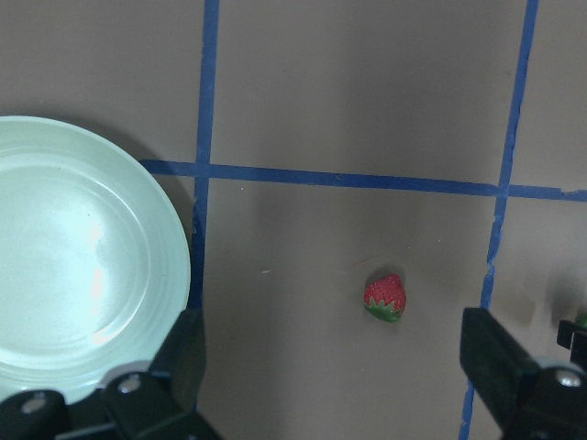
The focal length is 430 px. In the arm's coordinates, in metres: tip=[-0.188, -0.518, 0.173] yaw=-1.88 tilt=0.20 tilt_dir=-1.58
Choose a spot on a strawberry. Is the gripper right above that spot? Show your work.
Strawberry: pixel (383, 297)
Spot straight below the gripper: (279, 238)
Error right in the picture: about 0.074 m
Error up in the picture: about -0.045 m
Picture right, in the arm's axes = (cos(yaw), sin(yaw)) = (cos(-1.88), sin(-1.88)) = (-0.304, -0.953)
Picture up, in the arm's axes = (-sin(yaw), cos(yaw)) = (0.953, -0.304)
Move = error right * picture right + error up * picture up = 0.074 * (-0.304, -0.953) + (-0.045) * (0.953, -0.304) = (-0.065, -0.057) m
New position = tip + move = (-0.188, -0.518) + (-0.065, -0.057) = (-0.253, -0.575) m
Length of the move = sqrt((-0.065)^2 + (-0.057)^2) = 0.086 m
Lined up (within 0.02 m)? 0.086 >= 0.02, so no
